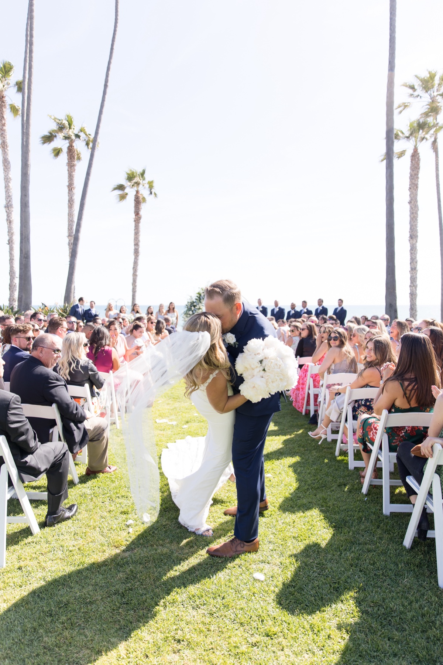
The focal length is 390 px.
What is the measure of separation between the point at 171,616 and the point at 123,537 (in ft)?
3.62

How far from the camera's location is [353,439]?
5.28 m

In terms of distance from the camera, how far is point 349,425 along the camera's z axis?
514 centimetres

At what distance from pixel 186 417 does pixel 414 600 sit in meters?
5.51

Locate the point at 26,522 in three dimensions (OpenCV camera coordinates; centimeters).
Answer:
(-174, 169, 352)

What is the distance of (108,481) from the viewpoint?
479cm

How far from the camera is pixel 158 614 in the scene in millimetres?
2652

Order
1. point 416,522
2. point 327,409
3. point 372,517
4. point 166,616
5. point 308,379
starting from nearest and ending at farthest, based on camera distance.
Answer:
point 166,616, point 416,522, point 372,517, point 327,409, point 308,379

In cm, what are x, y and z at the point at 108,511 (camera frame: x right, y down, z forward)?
(-116, 184, 405)

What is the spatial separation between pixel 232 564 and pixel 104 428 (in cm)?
238

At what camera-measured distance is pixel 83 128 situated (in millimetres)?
20328

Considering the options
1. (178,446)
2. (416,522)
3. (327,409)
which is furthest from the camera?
(327,409)

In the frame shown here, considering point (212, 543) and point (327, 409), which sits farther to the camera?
point (327, 409)

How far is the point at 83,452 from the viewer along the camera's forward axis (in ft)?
17.2

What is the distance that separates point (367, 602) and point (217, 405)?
1710 mm

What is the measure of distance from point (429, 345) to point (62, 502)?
3900 mm

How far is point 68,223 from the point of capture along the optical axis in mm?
20359

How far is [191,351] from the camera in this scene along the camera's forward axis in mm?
3010

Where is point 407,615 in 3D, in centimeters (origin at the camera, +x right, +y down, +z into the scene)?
(121, 184, 257)

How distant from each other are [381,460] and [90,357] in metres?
4.77

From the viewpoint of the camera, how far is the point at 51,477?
12.2 ft

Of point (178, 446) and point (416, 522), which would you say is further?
point (178, 446)

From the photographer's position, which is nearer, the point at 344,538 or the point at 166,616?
the point at 166,616
